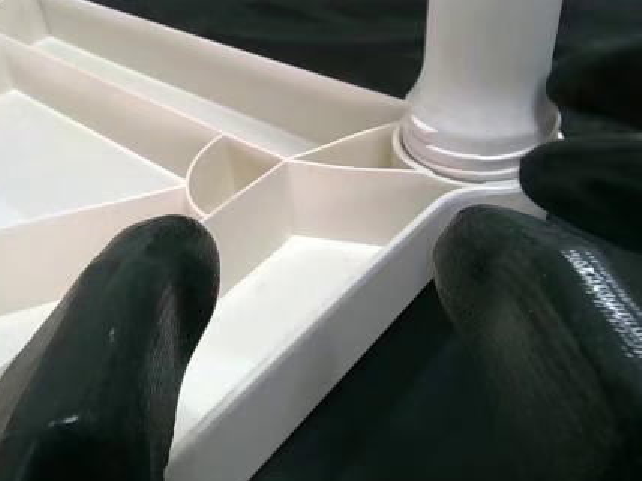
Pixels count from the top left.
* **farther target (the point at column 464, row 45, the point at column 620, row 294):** point at column 464, row 45
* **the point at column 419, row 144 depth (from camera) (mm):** 193
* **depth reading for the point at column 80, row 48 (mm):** 322
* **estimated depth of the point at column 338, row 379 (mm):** 169
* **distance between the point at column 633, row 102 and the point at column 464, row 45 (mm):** 52
